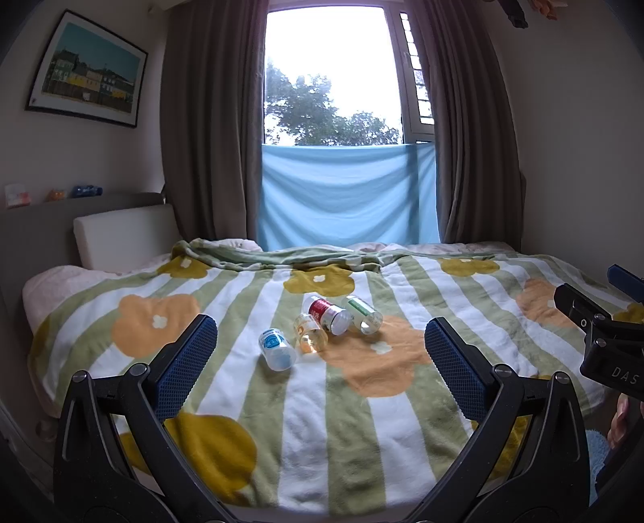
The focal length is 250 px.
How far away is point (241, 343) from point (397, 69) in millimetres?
1665

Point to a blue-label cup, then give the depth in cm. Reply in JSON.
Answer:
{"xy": [276, 348], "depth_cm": 42.5}

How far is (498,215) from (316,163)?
1.14 meters

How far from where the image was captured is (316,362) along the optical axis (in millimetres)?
454

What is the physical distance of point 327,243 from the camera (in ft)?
4.76

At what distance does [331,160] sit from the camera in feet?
4.48

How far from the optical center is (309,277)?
0.89 m

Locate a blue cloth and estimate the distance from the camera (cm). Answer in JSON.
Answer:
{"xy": [346, 197], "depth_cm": 140.4}

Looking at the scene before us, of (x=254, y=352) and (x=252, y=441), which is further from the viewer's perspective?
(x=254, y=352)

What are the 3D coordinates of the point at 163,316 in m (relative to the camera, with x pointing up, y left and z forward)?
(-0.185, 0.415, 0.533)

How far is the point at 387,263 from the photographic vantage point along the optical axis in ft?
3.12

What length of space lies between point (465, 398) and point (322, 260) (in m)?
0.90

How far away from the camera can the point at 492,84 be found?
102.9cm

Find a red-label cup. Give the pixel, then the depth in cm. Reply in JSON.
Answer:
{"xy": [329, 315], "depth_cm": 55.1}

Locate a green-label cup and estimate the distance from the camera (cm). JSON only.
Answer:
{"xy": [363, 314], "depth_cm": 54.5}

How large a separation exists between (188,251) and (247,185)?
0.50 m

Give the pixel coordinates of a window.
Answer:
(330,73)

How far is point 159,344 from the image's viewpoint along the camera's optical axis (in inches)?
17.36

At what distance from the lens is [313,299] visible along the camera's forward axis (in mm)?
734

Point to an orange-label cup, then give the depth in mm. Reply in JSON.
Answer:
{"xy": [309, 333], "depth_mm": 494}

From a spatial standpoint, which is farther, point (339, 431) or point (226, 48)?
point (226, 48)

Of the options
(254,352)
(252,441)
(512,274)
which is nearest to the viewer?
(252,441)

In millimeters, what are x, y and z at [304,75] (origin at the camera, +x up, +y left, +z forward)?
(1062, 109, 1277)
